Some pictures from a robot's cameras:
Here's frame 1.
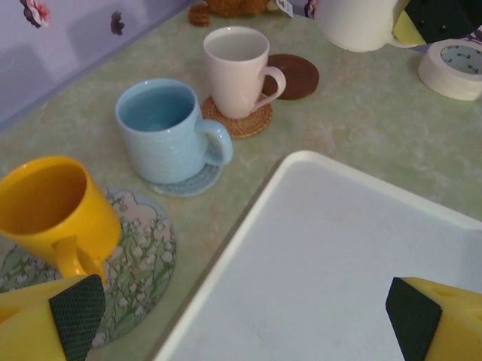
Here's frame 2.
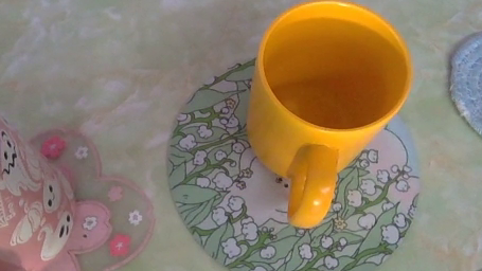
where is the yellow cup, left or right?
right

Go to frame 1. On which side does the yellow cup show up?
left

